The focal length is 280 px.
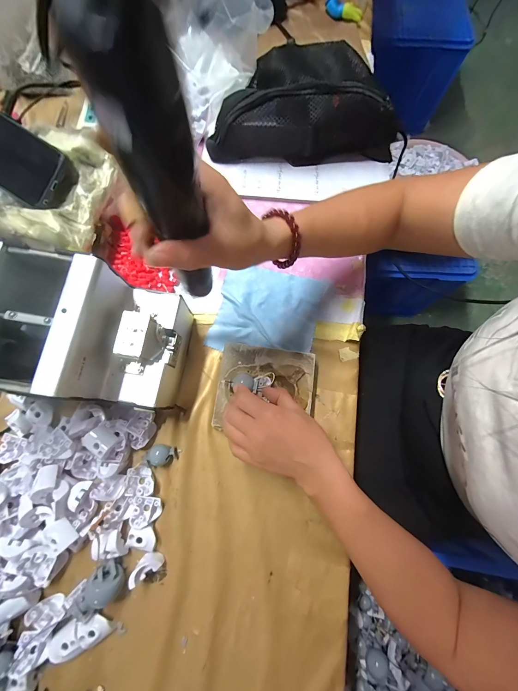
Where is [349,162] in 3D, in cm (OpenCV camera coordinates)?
(14.2, -28.6, 43.2)

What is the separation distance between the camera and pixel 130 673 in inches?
11.76

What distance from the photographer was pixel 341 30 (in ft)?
1.772

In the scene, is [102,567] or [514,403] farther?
[102,567]

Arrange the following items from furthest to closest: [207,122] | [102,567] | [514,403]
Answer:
[207,122]
[102,567]
[514,403]

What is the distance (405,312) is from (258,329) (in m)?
1.006

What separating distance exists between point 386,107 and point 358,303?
26.4 cm

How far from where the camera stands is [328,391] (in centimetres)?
36.5

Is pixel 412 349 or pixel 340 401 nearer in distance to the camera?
pixel 340 401

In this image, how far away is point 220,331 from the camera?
0.370 m

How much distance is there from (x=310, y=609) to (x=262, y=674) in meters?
0.082

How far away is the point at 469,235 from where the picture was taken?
0.244 meters

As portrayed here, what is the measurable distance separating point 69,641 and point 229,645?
0.556 ft

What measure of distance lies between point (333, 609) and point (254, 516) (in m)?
0.138

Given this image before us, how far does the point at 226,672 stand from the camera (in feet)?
0.978

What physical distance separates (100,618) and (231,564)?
0.481 ft

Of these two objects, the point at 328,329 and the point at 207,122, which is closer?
the point at 328,329

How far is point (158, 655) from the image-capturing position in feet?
0.988

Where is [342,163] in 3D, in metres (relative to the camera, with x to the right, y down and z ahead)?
(0.130, -0.285, 0.432)

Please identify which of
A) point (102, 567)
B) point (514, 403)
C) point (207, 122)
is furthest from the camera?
point (207, 122)

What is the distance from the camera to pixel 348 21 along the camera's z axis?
0.535 metres

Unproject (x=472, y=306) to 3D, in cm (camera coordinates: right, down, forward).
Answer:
(86.1, -15.9, 111.2)

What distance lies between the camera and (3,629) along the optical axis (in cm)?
28.9
